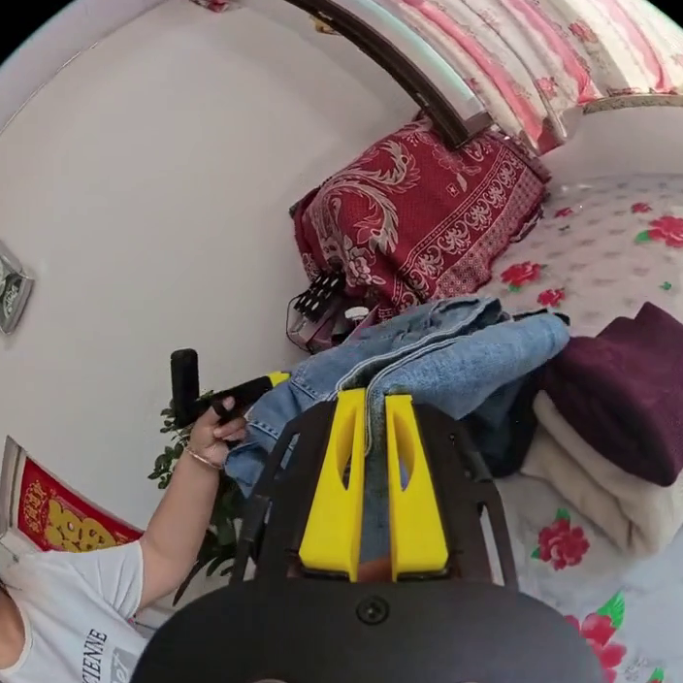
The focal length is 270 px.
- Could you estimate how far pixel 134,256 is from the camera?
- 98.4 centimeters.
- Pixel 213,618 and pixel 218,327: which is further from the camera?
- Pixel 218,327.
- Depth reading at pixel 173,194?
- 102.7 centimeters.
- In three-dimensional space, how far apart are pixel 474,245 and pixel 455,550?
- 104.0 centimeters.
